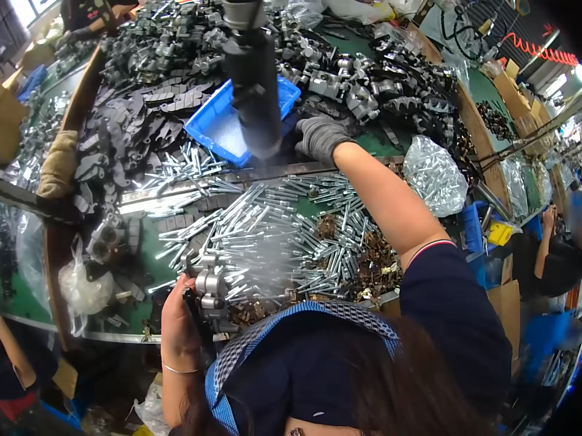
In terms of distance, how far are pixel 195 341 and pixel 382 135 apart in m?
0.562

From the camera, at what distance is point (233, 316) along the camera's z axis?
35.4 cm

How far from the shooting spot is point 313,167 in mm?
436

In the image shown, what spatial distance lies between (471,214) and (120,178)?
841 mm

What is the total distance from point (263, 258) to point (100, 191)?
0.379 metres

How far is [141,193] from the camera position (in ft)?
1.234

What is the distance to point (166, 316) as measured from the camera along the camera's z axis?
238mm

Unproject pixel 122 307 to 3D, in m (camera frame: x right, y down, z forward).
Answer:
(-0.326, 0.179, 0.321)

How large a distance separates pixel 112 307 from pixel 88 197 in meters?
0.235

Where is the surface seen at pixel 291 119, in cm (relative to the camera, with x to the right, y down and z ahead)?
(0.3, -20.7, 44.0)

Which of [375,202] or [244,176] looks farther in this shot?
[244,176]

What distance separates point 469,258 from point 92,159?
95.3cm

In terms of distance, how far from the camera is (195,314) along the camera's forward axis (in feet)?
0.784

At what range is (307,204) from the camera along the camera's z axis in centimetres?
42.3

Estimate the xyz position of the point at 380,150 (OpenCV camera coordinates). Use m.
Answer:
(0.207, -0.152, 0.469)

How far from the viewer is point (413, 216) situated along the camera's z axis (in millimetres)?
273

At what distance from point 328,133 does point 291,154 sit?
0.104 metres

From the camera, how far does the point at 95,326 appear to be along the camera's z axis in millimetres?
293

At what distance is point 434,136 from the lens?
1.742 ft
